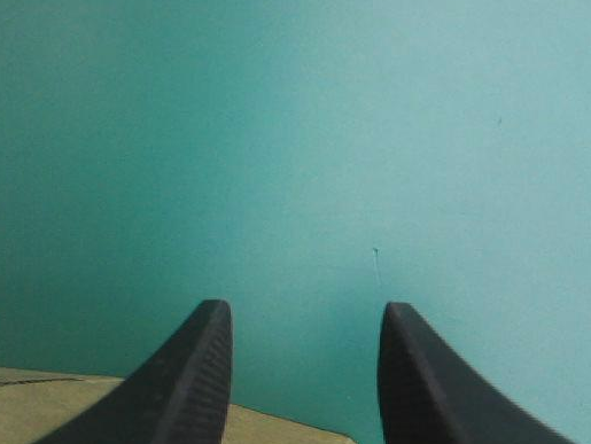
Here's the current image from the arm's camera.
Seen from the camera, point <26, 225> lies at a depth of 29 cm.
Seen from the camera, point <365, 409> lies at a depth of 26 cm.
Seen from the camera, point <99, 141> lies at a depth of 29 cm.
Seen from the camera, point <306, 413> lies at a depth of 26 cm.
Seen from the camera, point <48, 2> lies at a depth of 31 cm.
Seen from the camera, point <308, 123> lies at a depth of 28 cm.
